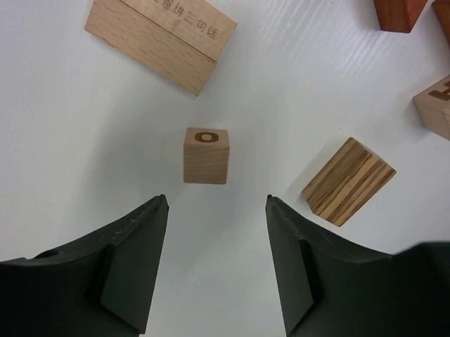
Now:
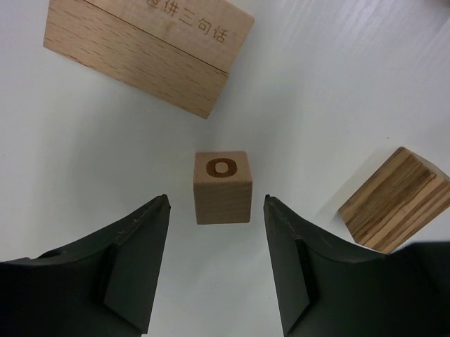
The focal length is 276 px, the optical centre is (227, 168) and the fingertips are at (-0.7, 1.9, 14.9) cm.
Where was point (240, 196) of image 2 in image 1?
[219, 159]
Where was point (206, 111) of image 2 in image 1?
[198, 89]
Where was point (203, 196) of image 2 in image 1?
[190, 157]
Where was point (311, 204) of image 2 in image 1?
[280, 183]
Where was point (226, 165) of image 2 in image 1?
[211, 136]
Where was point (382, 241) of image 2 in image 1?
[334, 213]
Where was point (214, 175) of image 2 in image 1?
[200, 140]
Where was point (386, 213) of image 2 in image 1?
[336, 186]
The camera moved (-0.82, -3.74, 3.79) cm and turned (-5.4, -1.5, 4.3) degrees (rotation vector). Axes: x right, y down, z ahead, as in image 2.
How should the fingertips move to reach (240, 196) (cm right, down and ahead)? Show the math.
Match in image 1: (219, 159)
Lens distortion: small
Without the rotation = (219, 159) rotated by (5.4, 1.5, -4.3) degrees = (225, 133)
Disparity in y = 133 - 196 = -63 px
Pixels from centre = 133 - 168 = -35 px
Depth = (focal length * move down - pixels from centre * move ahead) / disparity = (276 * (-3.74) - (-35) * 3.79) / (-63) = (-1032.24 - (-132.65)) / (-63) = -899.59 / (-63) = 14.3 cm
Right of the camera = (x - centre x) * depth / focal length = (240 - 227) * 14.3 / 276 = 0.7 cm
Down from the camera = (y - centre y) * depth / focal length = (196 - 168) * 14.3 / 276 = 1.5 cm
From the fingertips = (right, down, depth) - fingertips = (0.7, 1.5, 14.3) - (-0.7, 1.9, 14.9) = (1.4, -0.4, -0.6) cm
Between the fingers? yes
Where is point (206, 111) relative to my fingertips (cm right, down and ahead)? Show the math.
Match in image 1: (198, 89)
Lens distortion: small
Without the rotation = (198, 89) rotated by (5.4, 1.5, -4.3) degrees = (197, 63)
Disparity in y = 63 - 111 = -48 px
Pixels from centre = 63 - 168 = -105 px
Depth = (focal length * move down - pixels from centre * move ahead) / disparity = (276 * (-3.74) - (-105) * 3.79) / (-48) = (-1032.24 - (-397.95)) / (-48) = -634.29 / (-48) = 13.2 cm
Right of the camera = (x - centre x) * depth / focal length = (206 - 227) * 13.2 / 276 = -1.0 cm
Down from the camera = (y - centre y) * depth / focal length = (111 - 168) * 13.2 / 276 = -2.7 cm
From the fingertips = (right, down, depth) - fingertips = (-1.0, -2.7, 13.2) - (-0.7, 1.9, 14.9) = (-0.3, -4.6, -1.7) cm
Between the fingers? no
